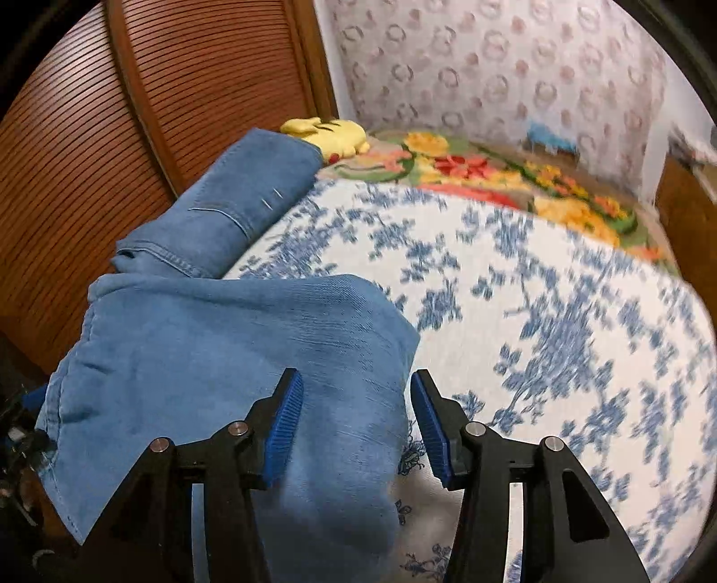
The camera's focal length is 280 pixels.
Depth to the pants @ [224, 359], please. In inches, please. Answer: Approximately 5 in
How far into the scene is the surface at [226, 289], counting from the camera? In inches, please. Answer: Approximately 6 in
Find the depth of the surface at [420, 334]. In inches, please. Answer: Approximately 6 in
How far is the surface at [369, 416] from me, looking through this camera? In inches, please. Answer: Approximately 4 in
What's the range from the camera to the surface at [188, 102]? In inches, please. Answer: Approximately 20 in
